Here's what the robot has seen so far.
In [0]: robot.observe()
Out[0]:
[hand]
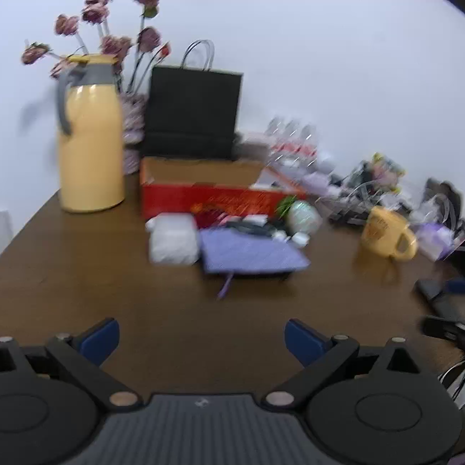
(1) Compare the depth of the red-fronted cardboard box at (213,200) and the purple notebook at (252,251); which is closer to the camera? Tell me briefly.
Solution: The purple notebook is closest.
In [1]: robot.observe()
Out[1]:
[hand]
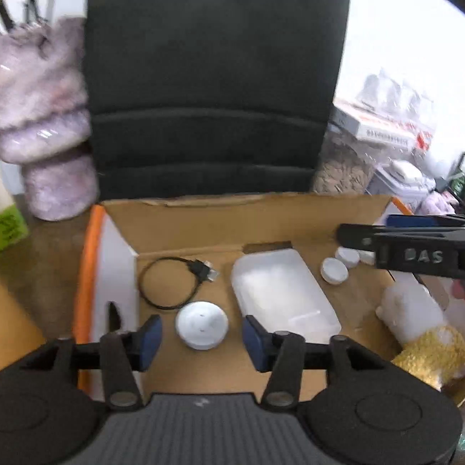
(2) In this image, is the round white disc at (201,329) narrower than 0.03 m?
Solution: No.
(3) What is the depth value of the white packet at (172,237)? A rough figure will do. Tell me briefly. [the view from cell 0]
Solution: It's 0.35 m away.
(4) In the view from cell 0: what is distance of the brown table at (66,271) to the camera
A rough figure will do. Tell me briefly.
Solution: Close to 0.33 m.
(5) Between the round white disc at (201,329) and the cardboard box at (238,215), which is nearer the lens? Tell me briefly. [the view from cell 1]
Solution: The round white disc, it seems.
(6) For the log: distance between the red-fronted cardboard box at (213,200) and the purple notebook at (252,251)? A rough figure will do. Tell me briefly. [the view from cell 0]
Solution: Around 0.16 m.
